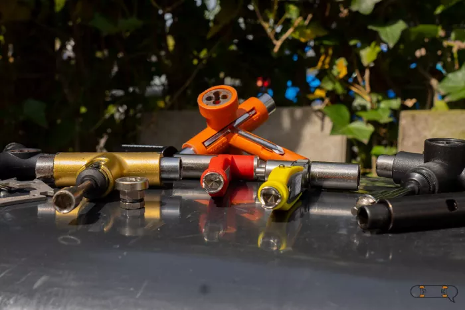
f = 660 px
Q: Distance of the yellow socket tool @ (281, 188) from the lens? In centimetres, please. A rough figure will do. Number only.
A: 41
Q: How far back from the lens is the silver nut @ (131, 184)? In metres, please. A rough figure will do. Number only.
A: 0.43
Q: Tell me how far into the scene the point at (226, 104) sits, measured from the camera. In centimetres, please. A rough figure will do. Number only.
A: 55
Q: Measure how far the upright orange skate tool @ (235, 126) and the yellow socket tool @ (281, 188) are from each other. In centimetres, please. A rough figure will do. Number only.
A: 17
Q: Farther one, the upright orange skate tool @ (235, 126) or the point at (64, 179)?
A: upright orange skate tool @ (235, 126)
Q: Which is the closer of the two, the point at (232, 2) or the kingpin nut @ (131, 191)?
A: kingpin nut @ (131, 191)
